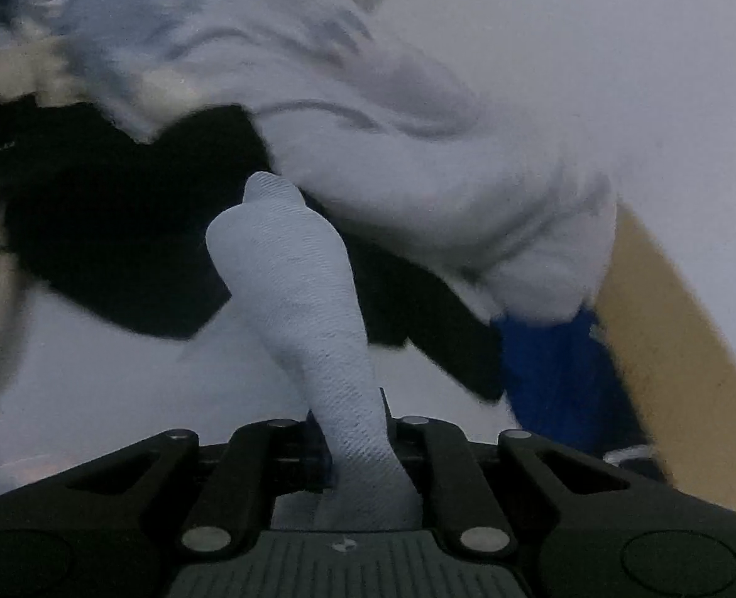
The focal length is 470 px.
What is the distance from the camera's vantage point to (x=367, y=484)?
9.7cm

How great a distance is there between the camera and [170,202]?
386 millimetres

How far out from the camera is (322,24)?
67.5 cm

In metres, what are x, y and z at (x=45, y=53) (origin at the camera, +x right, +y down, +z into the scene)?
(-0.363, -0.282, 0.383)

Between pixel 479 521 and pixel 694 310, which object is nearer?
pixel 479 521

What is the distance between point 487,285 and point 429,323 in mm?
315

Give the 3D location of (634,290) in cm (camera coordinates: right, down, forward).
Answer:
(76.5, -2.4, 118.6)

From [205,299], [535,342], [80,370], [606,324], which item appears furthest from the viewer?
[606,324]

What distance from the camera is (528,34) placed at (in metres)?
1.067

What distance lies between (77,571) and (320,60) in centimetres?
74.7

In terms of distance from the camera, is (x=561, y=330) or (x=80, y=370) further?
(x=561, y=330)

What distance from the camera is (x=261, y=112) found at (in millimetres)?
535

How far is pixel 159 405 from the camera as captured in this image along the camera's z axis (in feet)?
1.034

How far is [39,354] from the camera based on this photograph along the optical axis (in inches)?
10.41

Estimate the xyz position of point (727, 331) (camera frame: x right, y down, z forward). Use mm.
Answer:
(916, 82, 927)

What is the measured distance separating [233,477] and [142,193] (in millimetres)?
350

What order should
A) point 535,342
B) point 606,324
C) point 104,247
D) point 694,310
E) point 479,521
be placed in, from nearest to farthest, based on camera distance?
point 479,521 → point 104,247 → point 535,342 → point 694,310 → point 606,324

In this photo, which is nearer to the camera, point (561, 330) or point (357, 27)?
point (357, 27)

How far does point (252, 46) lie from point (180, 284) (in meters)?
0.354

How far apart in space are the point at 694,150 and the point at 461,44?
0.848 metres

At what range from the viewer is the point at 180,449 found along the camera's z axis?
0.084 m

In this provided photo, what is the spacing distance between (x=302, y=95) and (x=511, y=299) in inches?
24.31

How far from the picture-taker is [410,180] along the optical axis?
2.141 feet
